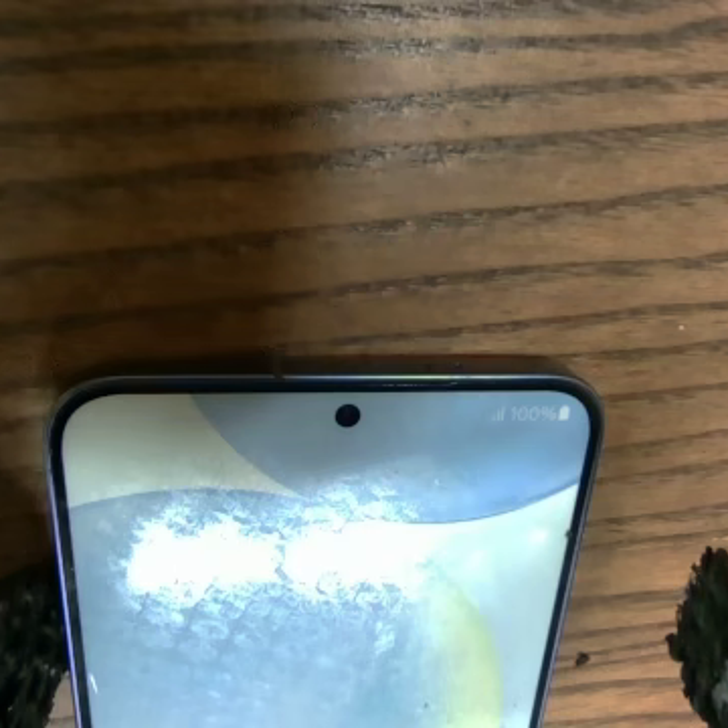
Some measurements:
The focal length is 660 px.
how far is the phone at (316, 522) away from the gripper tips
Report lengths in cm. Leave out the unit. 1.5
